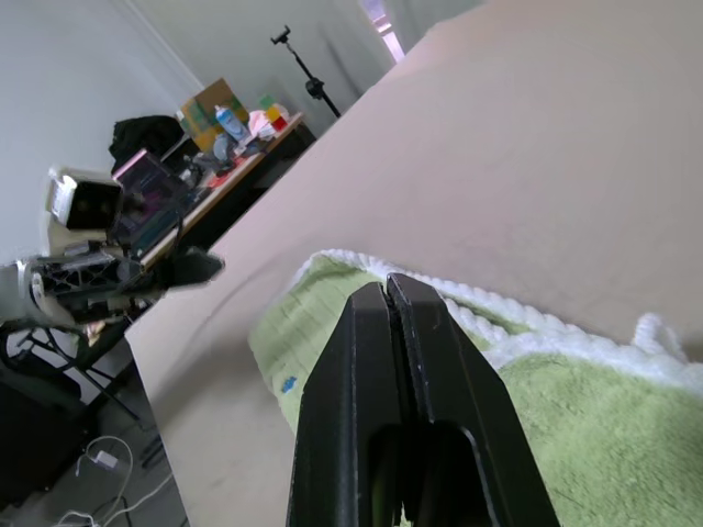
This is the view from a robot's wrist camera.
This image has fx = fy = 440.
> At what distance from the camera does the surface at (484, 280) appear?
About 23.7 cm.
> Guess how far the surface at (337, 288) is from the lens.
Roughly 30.7 cm.
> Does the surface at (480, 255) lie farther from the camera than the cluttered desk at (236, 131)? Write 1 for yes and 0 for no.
0
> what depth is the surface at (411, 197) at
Estimated at 36.5 cm.
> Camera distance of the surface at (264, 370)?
Its depth is about 30.4 cm.
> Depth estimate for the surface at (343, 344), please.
It's about 7.2 cm away.
